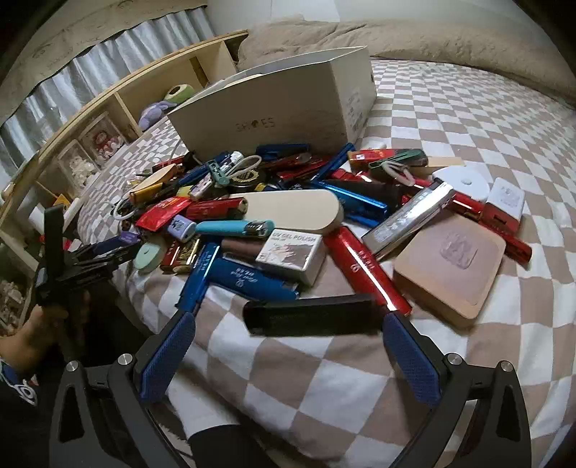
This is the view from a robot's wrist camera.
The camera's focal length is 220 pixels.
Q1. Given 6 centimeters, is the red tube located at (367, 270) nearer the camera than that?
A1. no

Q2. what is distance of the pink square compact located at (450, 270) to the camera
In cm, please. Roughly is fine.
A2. 11 centimeters

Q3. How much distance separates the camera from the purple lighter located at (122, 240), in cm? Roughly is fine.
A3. 26 centimeters

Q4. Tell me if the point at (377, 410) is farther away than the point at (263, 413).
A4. no

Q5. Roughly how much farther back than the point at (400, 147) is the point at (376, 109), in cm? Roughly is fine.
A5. 9 centimeters

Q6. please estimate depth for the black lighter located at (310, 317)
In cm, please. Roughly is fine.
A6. 12 centimeters

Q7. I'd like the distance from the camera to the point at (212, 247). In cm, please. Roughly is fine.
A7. 19 centimeters

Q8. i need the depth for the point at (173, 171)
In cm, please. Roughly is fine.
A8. 33 centimeters

